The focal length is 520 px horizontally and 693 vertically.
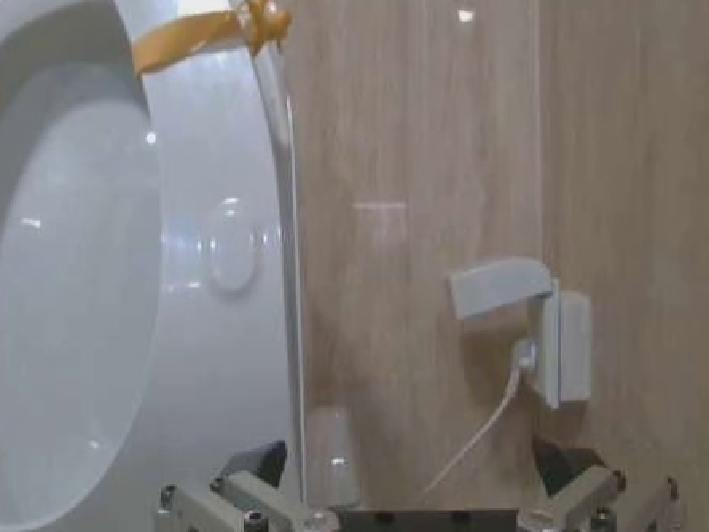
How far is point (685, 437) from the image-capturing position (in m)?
0.399

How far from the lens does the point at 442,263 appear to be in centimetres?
67.2

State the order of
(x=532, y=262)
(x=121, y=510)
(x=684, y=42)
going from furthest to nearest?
(x=532, y=262)
(x=684, y=42)
(x=121, y=510)

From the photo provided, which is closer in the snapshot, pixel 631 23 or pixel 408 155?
pixel 631 23

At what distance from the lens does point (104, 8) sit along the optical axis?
41.2 centimetres

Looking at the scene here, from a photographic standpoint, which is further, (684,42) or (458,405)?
(458,405)

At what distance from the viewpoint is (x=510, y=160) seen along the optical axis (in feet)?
2.189

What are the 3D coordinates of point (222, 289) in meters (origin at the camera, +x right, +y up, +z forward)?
(-0.080, -0.011, 0.321)

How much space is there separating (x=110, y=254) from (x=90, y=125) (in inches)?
3.19

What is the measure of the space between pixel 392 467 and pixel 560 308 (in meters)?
0.264

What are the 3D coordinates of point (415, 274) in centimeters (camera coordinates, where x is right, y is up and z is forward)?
(8.1, -0.9, 67.6)

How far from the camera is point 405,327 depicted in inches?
26.53

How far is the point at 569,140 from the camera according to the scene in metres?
0.643

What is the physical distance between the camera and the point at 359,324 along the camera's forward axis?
0.678 metres

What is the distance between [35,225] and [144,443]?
187 millimetres

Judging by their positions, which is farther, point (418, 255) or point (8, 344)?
point (418, 255)

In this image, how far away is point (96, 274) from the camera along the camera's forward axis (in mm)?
404

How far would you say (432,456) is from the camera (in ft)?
2.190

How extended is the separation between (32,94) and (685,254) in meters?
0.540

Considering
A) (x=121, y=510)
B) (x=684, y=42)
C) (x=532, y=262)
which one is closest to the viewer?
(x=121, y=510)

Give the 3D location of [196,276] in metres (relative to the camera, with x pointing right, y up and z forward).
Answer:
(-0.096, -0.005, 0.324)

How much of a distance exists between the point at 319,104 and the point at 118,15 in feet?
1.099

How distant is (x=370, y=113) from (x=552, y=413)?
1.232ft
